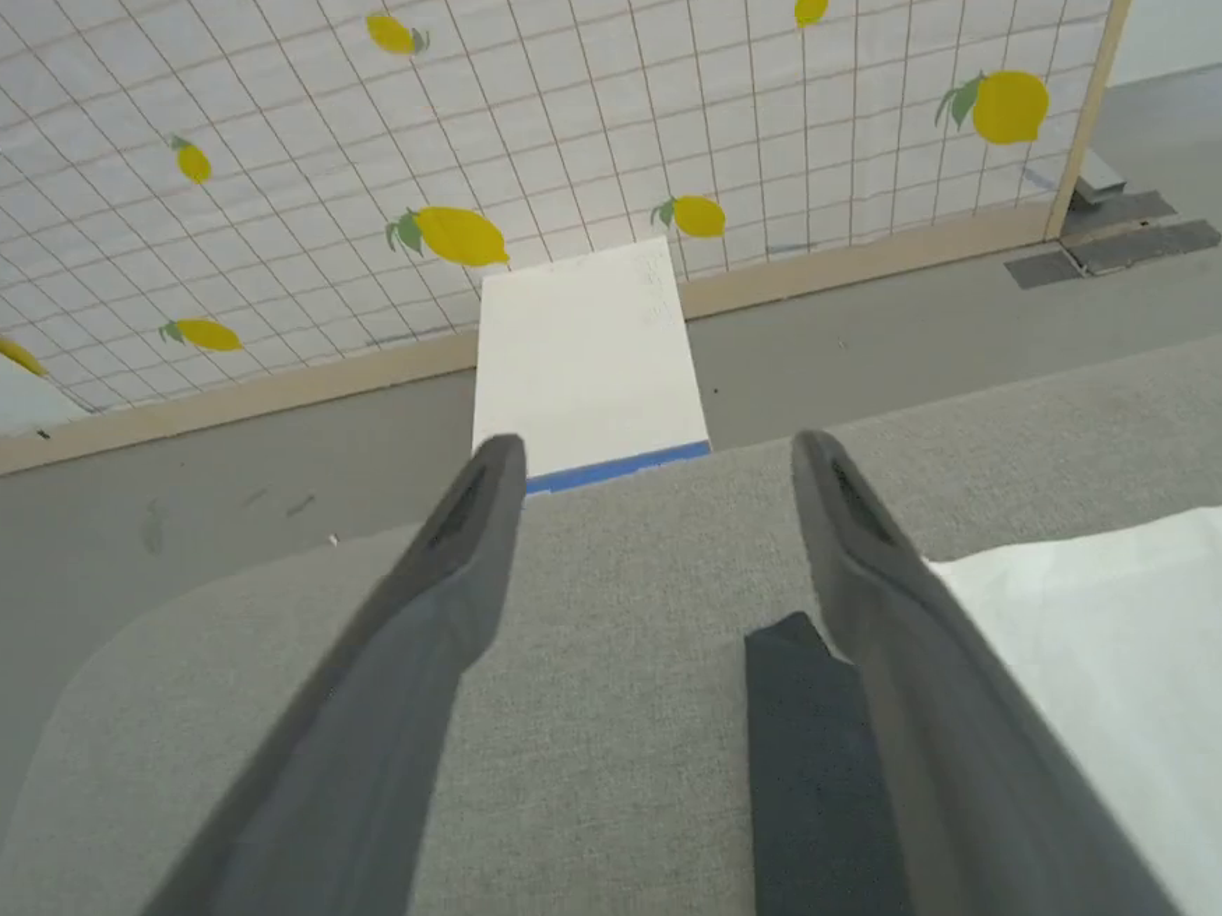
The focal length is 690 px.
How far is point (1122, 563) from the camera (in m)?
0.255
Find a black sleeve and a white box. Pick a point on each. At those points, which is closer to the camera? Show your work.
Black sleeve: pixel (807, 767), depth ≈ 23.2 cm
White box: pixel (590, 346), depth ≈ 71.2 cm
Compare the depths: 23.2 < 71.2
Closer: black sleeve
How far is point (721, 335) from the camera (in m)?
0.889
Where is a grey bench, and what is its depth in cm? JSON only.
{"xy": [611, 710], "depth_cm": 26.9}
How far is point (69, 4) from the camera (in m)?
0.542
